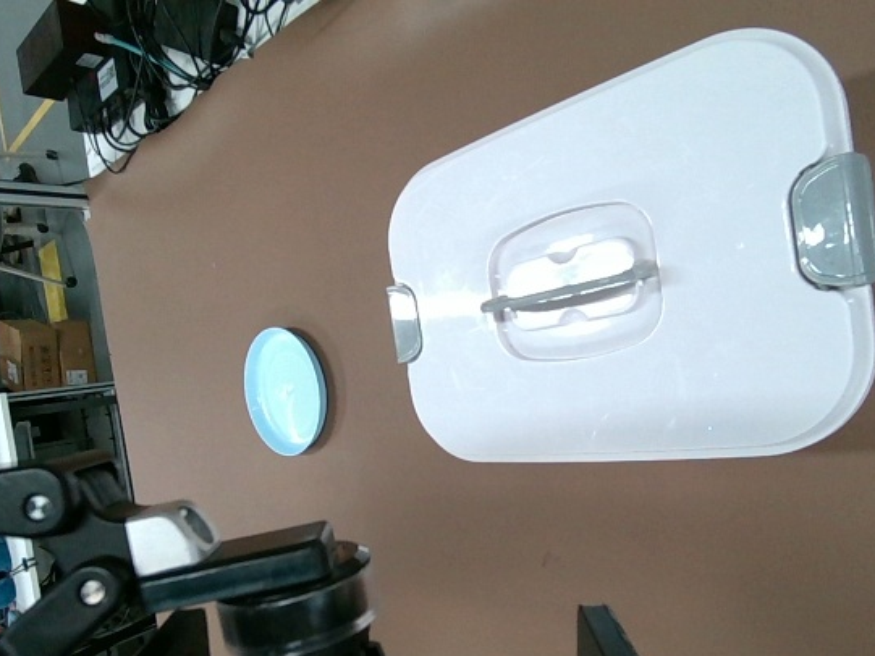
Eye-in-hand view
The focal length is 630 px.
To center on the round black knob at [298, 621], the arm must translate left.
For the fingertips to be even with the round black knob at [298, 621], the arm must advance 0.075 meters.
